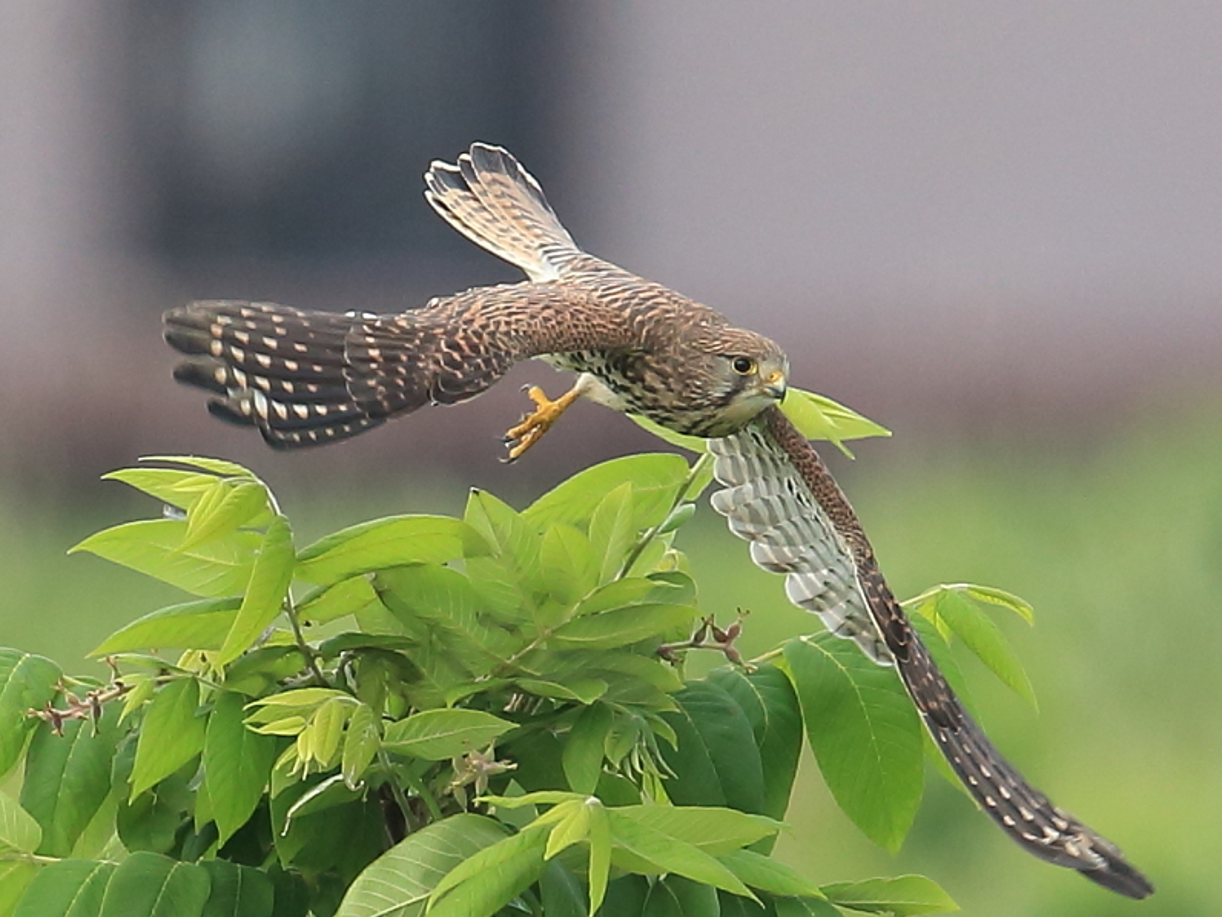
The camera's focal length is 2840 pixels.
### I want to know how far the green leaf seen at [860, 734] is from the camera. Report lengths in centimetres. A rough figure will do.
Its depth is about 143 centimetres.

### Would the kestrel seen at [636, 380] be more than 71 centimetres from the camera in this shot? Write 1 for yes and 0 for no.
1

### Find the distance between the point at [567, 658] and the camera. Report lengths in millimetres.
Roughly 1338 millimetres.

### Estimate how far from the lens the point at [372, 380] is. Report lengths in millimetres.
Approximately 1406 millimetres.

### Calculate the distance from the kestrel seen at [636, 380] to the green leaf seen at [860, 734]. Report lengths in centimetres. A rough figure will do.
Best guess: 30 centimetres.

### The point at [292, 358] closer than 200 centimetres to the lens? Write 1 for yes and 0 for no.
1

